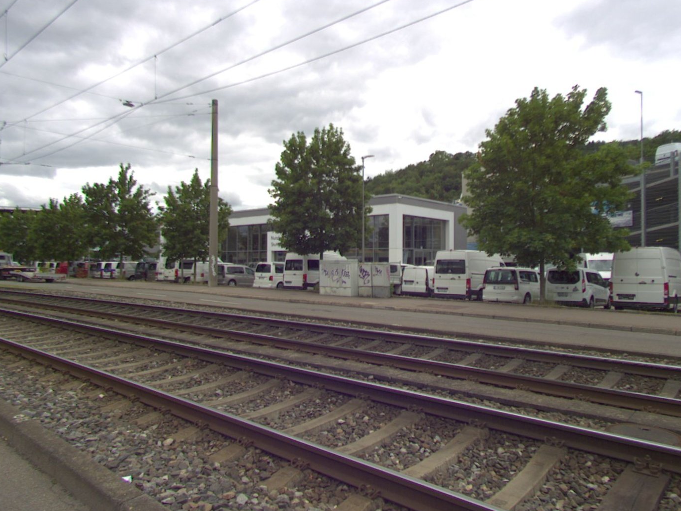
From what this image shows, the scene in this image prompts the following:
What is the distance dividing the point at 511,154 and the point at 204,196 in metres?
23.9

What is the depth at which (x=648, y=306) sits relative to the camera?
1740cm

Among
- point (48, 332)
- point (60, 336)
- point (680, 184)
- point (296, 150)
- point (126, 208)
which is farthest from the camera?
point (126, 208)

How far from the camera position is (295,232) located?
24.2 m

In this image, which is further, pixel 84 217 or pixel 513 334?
pixel 84 217

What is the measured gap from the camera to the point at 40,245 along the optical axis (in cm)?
4840

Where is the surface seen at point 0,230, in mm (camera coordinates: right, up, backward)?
(-37729, 2758, -55575)

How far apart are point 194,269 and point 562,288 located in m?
24.5

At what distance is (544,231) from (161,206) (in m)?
26.0

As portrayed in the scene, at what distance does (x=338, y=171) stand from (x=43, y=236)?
3635cm

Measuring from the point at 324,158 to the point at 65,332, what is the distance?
18.0 meters

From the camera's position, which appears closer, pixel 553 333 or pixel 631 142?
pixel 553 333

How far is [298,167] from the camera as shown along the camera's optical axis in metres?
24.5

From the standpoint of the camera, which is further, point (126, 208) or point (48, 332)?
point (126, 208)

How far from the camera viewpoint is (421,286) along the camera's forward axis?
24.6 m

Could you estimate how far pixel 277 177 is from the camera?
87.4 feet

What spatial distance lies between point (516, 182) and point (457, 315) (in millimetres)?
4770

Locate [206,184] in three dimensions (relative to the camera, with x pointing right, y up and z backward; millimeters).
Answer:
(-9338, 4860, -34760)

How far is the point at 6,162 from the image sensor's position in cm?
2210

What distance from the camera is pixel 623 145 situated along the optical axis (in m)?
16.6

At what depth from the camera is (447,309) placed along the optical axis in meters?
16.2

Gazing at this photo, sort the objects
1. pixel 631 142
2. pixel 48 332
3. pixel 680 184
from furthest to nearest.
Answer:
pixel 680 184 > pixel 631 142 > pixel 48 332

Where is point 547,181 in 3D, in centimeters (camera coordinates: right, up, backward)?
(716, 249, -1687)
